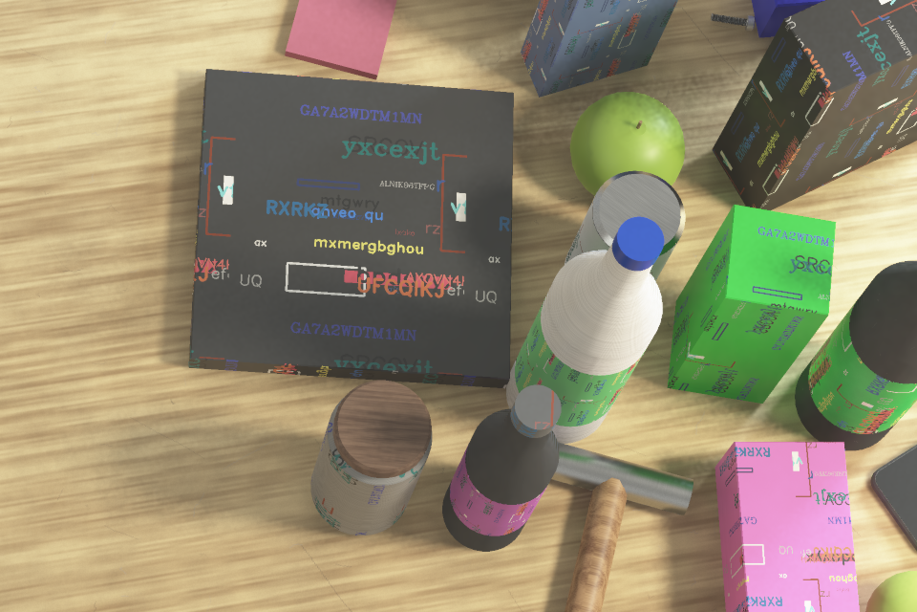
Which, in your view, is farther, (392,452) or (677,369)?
(677,369)

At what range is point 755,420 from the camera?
6.899 ft

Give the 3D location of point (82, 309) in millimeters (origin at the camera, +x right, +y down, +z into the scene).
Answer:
(-267, 2, 2060)

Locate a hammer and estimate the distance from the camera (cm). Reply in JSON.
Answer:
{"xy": [608, 513], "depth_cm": 203.5}

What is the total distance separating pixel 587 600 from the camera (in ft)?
6.597

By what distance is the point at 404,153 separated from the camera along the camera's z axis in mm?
2115

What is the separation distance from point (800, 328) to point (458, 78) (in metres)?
0.360

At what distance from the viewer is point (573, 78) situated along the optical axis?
2.159m

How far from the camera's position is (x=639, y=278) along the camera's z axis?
1.836 meters

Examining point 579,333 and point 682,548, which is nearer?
point 579,333

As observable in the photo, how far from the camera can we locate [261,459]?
6.693 feet

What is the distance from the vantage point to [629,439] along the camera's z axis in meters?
2.084

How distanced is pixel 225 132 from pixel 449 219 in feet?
0.571

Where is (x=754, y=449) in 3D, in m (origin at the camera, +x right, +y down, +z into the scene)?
(0.207, 0.101, 2.028)

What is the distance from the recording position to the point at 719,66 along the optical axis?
2.200 metres

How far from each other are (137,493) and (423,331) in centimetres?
23.4

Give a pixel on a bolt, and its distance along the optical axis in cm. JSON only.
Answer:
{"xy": [735, 20], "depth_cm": 220.7}

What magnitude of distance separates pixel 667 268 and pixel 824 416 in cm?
16.6

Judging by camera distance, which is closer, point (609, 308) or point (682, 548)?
point (609, 308)
